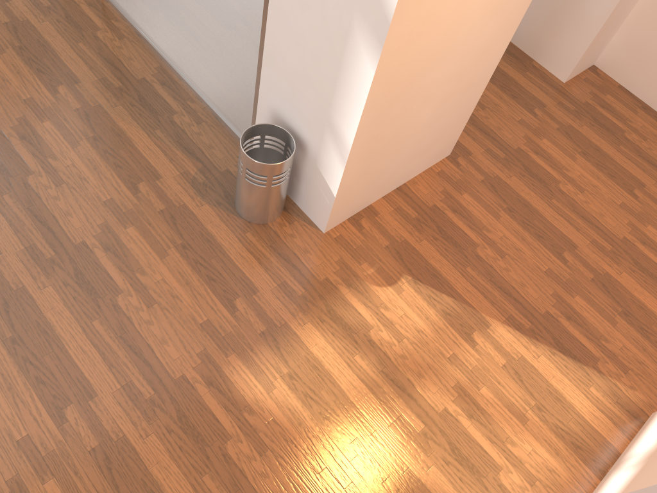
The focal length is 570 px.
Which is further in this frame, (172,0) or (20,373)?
(172,0)

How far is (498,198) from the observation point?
3.23 m

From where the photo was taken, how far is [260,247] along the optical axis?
2755 millimetres

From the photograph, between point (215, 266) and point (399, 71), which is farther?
point (215, 266)

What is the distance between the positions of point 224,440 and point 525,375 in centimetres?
139

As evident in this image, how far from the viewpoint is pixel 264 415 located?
232cm

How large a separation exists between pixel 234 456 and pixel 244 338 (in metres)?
0.50

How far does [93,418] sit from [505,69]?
3313mm

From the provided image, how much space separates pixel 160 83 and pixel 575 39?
266 cm

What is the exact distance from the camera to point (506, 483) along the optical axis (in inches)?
92.6

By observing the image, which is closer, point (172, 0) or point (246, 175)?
point (246, 175)

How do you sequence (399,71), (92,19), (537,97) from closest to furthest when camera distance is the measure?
1. (399,71)
2. (92,19)
3. (537,97)

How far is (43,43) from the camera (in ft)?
10.6

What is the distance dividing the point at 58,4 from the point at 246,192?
1.90 m

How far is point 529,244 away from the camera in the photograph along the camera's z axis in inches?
121

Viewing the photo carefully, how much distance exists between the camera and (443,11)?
2048 millimetres

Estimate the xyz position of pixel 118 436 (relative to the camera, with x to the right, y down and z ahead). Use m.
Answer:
(-0.80, 0.73, 2.17)

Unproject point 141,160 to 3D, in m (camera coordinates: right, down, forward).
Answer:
(-0.96, -0.44, 2.91)

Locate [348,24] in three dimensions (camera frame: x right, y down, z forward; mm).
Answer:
(69, -786, 2017)

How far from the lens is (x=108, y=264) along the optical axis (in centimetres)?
256

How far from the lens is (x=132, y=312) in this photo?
8.05 ft

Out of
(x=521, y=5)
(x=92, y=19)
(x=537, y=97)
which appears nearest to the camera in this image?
(x=521, y=5)

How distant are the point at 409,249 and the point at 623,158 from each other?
1.73 meters
